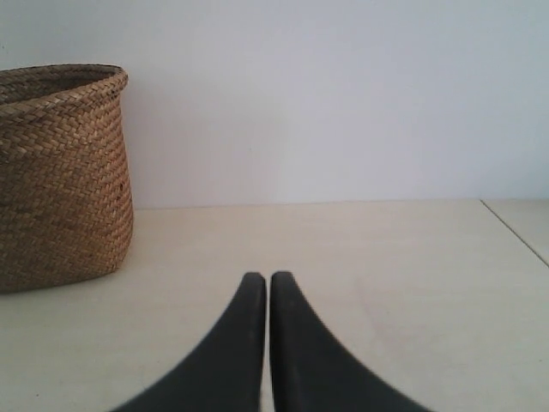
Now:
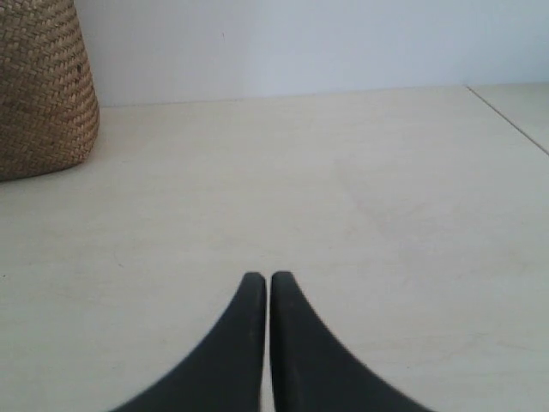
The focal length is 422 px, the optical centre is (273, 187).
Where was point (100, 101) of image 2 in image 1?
[136, 207]
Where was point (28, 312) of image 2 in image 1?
out of view
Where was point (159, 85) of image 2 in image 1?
[189, 192]
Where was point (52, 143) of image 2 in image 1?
[90, 256]
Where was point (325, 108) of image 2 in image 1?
[343, 218]
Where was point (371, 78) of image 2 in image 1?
[387, 190]
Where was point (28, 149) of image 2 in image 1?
[68, 261]
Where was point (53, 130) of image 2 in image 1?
[93, 243]
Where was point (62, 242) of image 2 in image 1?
[92, 360]
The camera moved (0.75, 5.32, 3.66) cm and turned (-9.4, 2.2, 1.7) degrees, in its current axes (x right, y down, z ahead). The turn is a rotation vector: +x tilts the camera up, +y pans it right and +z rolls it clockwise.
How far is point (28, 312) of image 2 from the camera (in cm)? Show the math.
In image 1: out of view, so can't triangulate
Depth ~ 33.4 cm
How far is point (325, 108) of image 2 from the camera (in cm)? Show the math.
In image 1: (343, 218)
Lens distortion: small
Without the rotation = (343, 218) rotated by (9.4, -2.2, -1.7) degrees = (326, 147)
Parallax in y = 147 - 108 = 39 px
Pixels from centre = 147 - 187 = -40 px
Depth = (focal length * move down - pixels from centre * move ahead) / parallax = (422 * 5.32 - (-40) * 3.66) / 39 = (2245.04 - (-146.4)) / 39 = 2391.44 / 39 = 61.3 cm
